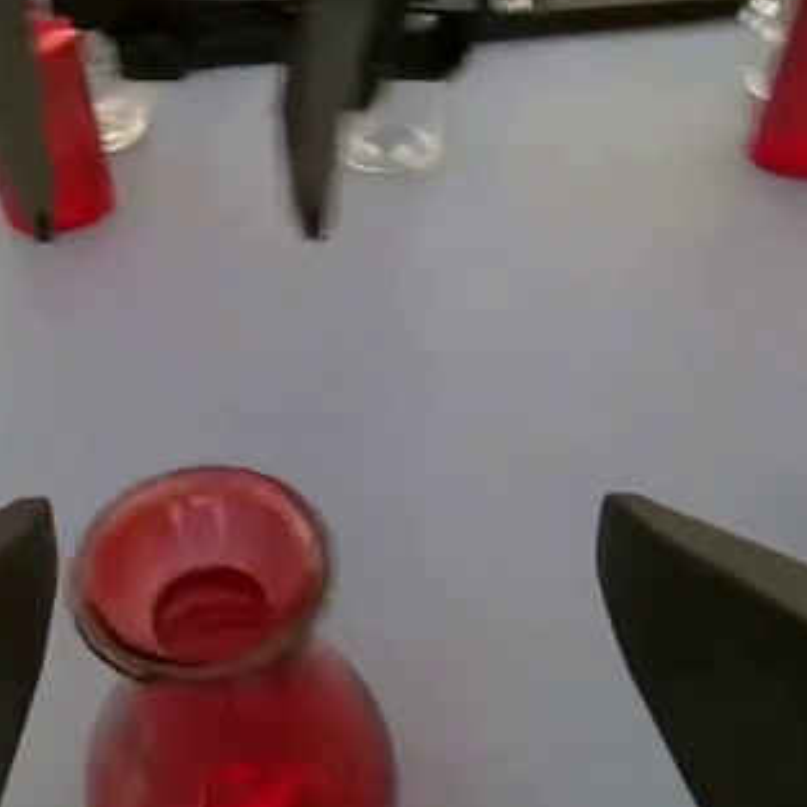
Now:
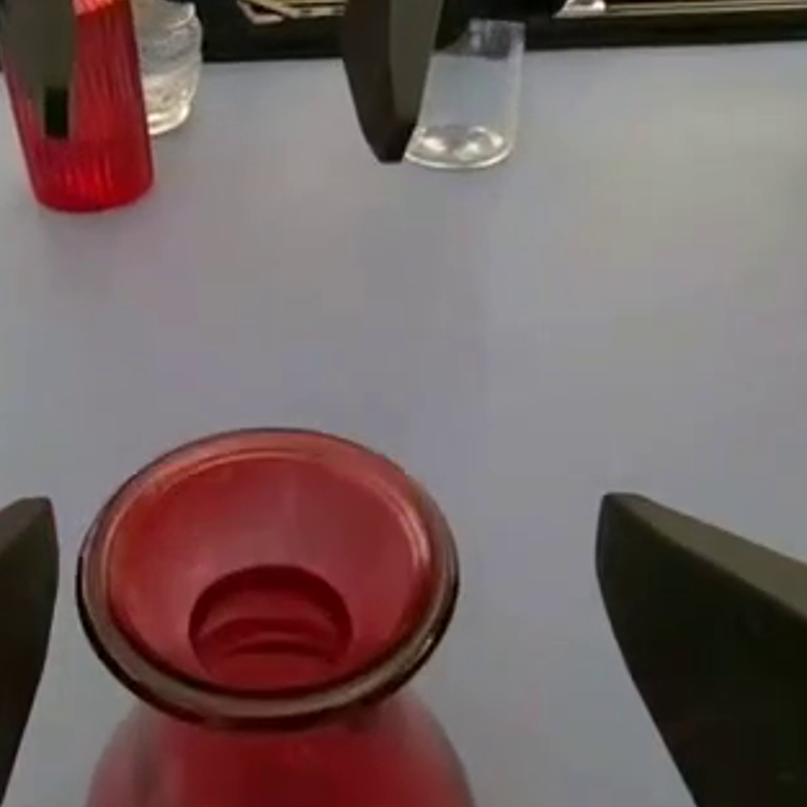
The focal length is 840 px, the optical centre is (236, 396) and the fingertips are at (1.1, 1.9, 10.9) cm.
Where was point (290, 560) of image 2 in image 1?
[221, 562]
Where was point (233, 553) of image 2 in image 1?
[180, 560]
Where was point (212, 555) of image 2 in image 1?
[166, 562]
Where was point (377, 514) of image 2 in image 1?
[278, 525]
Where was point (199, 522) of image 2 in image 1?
[155, 539]
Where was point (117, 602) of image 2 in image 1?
[96, 602]
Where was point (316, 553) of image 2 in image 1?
[239, 556]
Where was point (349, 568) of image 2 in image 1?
[263, 565]
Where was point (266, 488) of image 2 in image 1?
[202, 512]
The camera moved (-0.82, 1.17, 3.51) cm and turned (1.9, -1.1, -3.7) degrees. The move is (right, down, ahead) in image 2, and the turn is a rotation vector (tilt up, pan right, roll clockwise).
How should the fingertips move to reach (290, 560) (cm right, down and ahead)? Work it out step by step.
Match in image 1: (221, 562)
Lens distortion: small
Corrected for the turn = (221, 562) rotated by (-1.9, 1.1, 3.7) degrees = (225, 590)
Parallax in x = 225 − 290 = -65 px
Pixels from centre = 225 − 236 = -11 px
Depth = (focal length × move right − pixels from centre × move ahead) ÷ parallax = (840 × (-0.82) − (-11) × 3.51) ÷ (-65) = (-688.8 − (-38.61)) ÷ (-65) = -650.19 ÷ (-65) = 10.0 cm
Right of the camera = (x − centre x) × depth ÷ focal length = (290 − 236) × 10.0 ÷ 840 = 0.6 cm
Down from the camera = (y − centre y) × depth ÷ focal length = (560 − 396) × 10.0 ÷ 840 = 2.0 cm
From the fingertips = (right, down, depth) − fingertips = (0.6, 2.0, 10.0) − (1.1, 1.9, 10.9) = (-0.5, 0.1, -0.9) cm
Would the fingertips close on that exact spot? yes
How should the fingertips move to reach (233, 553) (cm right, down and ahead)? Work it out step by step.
Match in image 1: (180, 560)
Lens distortion: small
Corrected for the turn = (180, 560) rotated by (-1.9, 1.1, 3.7) degrees = (184, 585)
Parallax in x = 184 − 233 = -49 px
Pixels from centre = 184 − 236 = -52 px
Depth = (focal length × move right − pixels from centre × move ahead) ÷ parallax = (840 × (-0.82) − (-52) × 3.51) ÷ (-49) = (-688.8 − (-182.52)) ÷ (-49) = -506.28 ÷ (-49) = 10.3 cm
Right of the camera = (x − centre x) × depth ÷ focal length = (233 − 236) × 10.3 ÷ 840 = 0.0 cm
Down from the camera = (y − centre y) × depth ÷ focal length = (553 − 396) × 10.3 ÷ 840 = 1.9 cm
From the fingertips = (right, down, depth) − fingertips = (0.0, 1.9, 10.3) − (1.1, 1.9, 10.9) = (-1.1, 0.0, -0.6) cm
Would the fingertips close on that exact spot? yes
